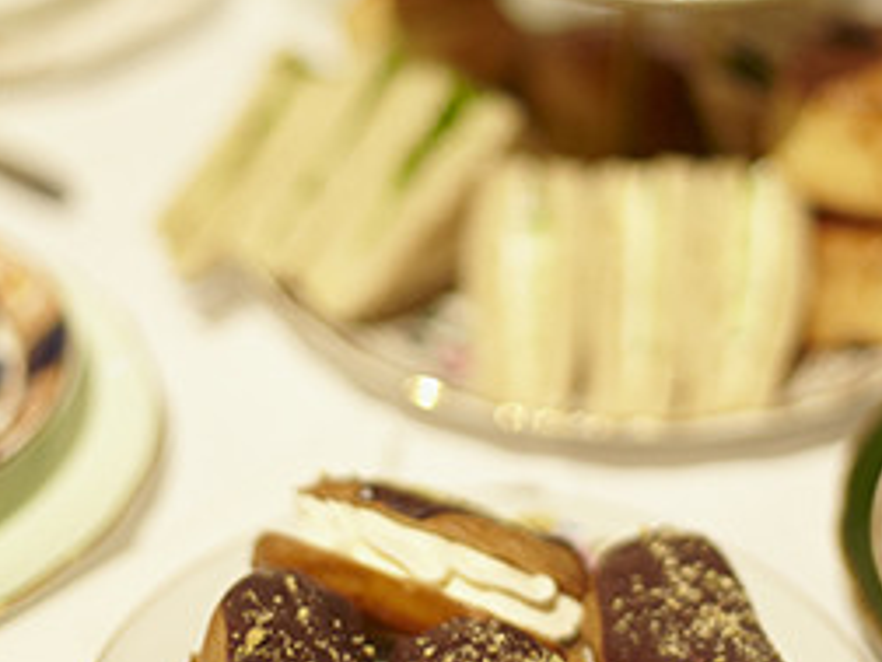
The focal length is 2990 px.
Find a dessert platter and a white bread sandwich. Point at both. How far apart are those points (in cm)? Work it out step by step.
Dessert platter: at (628, 47), depth ≈ 89.3 cm
White bread sandwich: at (344, 180), depth ≈ 88.4 cm
Offset across the image ≈ 9.3 cm
Depth offset = 89.3 - 88.4 = 0.9 cm
Distance = sqrt(offset across the image^2 + depth offset^2) = sqrt(9.3^2 + 0.9^2) = 9.3 cm
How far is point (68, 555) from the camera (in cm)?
75.9
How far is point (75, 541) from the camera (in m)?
0.76
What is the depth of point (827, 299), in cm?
86.6
